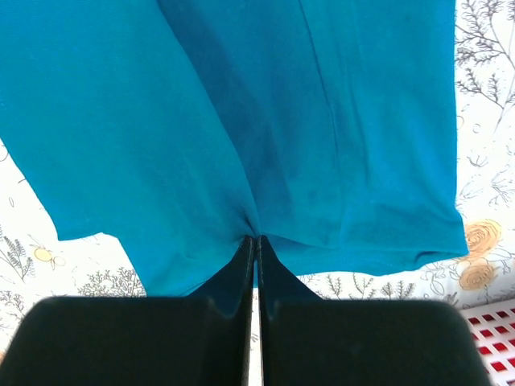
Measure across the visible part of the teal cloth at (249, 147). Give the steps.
Actual size ≈ 25.1 cm
Edge pixels: (7, 147), (455, 147)
Apparent size = 455 - 7 = 448 px
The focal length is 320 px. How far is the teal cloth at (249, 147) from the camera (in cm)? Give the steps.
Depth = focal length * actual size / apparent size = 320 * 25.1 / 448 = 17.9 cm
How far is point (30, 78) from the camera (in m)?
0.15
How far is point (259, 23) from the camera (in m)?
0.15
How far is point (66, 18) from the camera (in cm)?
13.9
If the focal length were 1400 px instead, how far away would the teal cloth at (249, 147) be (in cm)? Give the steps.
Depth = focal length * actual size / apparent size = 1400 * 25.1 / 448 = 78.4 cm
